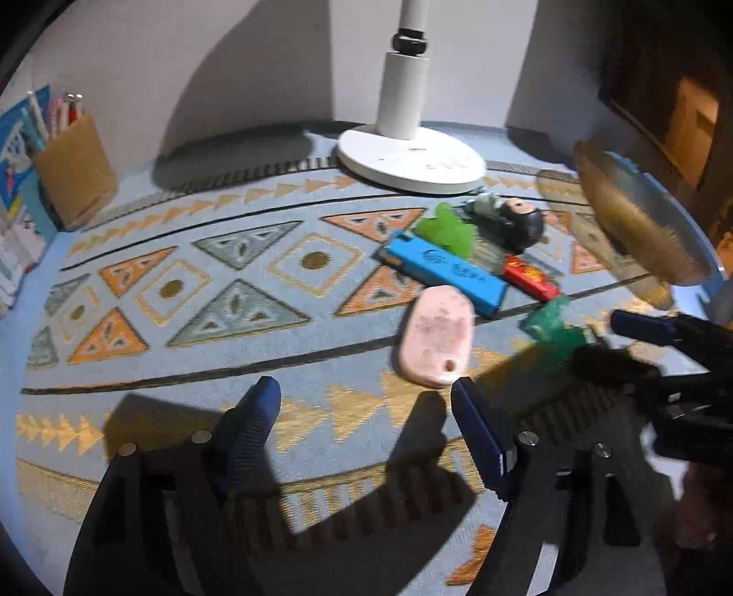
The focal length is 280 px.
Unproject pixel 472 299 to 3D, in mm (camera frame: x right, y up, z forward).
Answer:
(63, 4, 153)

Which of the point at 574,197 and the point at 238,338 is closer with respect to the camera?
the point at 238,338

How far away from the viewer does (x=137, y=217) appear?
0.199 meters

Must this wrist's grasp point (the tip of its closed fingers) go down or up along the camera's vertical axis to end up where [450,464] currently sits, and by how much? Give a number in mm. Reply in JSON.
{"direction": "down", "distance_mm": 36}

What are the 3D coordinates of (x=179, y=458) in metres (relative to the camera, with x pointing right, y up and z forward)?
(-0.052, -0.043, 0.059)

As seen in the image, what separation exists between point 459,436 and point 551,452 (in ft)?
0.192

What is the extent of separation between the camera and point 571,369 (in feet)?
0.451

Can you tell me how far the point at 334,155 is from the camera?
0.264m

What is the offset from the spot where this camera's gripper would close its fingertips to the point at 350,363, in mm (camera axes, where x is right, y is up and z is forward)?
(-6, 7, 5)

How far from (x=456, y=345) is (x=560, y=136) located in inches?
20.32

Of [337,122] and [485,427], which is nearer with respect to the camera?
[485,427]

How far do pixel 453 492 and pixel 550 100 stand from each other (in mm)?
544

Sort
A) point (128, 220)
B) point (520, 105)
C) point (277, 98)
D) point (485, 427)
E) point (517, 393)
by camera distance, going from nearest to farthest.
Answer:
point (485, 427) < point (517, 393) < point (128, 220) < point (277, 98) < point (520, 105)

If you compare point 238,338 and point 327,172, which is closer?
point 238,338

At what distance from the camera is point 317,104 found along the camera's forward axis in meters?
0.279

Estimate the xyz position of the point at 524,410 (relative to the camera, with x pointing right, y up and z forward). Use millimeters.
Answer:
(85, -55, 123)

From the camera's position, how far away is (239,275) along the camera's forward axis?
0.535 ft

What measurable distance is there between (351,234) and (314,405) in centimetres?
11.7

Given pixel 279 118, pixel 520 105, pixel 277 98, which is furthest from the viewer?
pixel 520 105

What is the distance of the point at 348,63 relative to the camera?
0.241 m

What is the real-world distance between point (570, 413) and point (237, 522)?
17.9 cm

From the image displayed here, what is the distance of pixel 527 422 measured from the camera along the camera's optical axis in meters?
0.119

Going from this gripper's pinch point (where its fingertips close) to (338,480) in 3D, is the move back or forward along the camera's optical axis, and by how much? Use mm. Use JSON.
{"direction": "back", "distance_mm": 29}

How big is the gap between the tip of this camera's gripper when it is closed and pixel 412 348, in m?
0.028

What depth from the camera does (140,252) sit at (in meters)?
0.171

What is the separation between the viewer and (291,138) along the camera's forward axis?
0.943 feet

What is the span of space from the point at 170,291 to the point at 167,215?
0.100 metres
